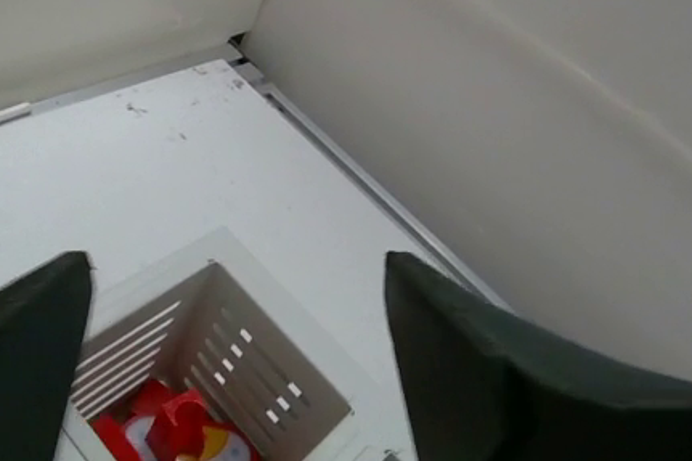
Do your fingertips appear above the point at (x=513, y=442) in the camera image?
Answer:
yes
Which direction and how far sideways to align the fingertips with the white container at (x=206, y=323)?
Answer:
left: 15 mm
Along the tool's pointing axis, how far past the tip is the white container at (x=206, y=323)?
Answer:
41 mm
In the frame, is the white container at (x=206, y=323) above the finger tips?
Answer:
no
